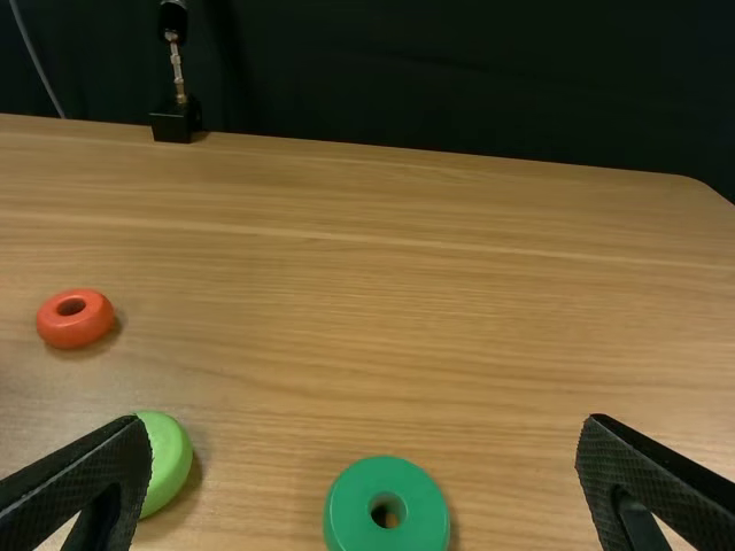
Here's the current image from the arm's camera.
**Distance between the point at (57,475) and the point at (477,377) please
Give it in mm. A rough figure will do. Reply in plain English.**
The distance is about 261 millimetres.

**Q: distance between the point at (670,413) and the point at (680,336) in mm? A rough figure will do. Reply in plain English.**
Estimated: 90 millimetres.

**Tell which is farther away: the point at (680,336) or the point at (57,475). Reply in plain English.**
It would be the point at (680,336).

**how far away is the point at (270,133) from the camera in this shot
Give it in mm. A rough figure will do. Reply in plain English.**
Its depth is about 693 millimetres.

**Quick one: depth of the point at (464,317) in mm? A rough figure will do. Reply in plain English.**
Approximately 342 millimetres.

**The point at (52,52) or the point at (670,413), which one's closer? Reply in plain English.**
The nearer one is the point at (670,413).

